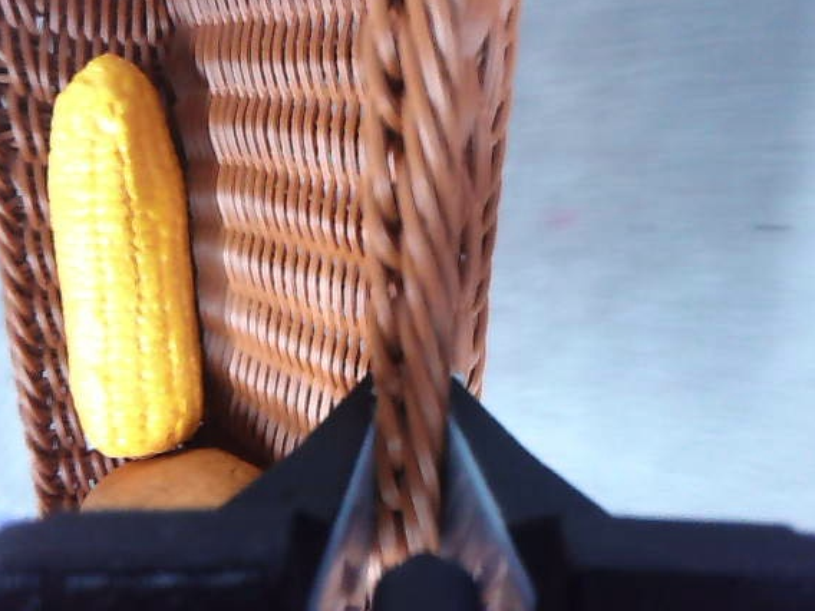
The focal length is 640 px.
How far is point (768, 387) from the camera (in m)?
0.294
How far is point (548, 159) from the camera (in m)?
0.320
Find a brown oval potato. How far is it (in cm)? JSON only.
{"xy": [174, 479], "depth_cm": 21.5}
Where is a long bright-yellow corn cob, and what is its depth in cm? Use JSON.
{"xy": [124, 253], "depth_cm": 21.1}
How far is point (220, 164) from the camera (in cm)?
21.1
